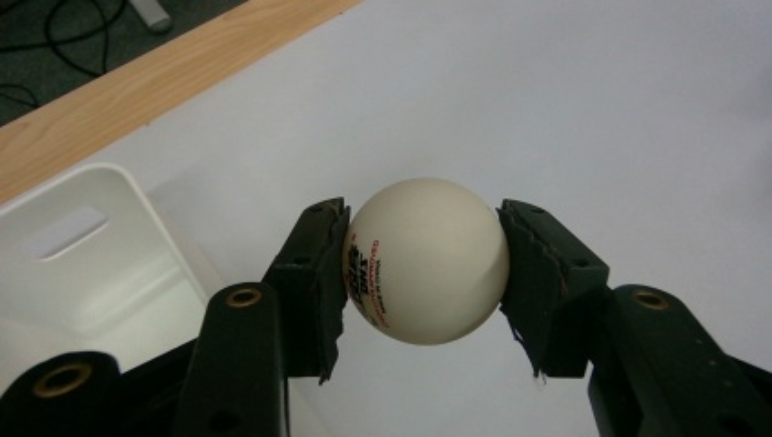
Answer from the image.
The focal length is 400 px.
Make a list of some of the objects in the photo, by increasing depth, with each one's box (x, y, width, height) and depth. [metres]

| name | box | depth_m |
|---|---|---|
| white plastic bin | [0, 164, 222, 229] | 0.234 |
| black cable | [46, 0, 63, 78] | 1.240 |

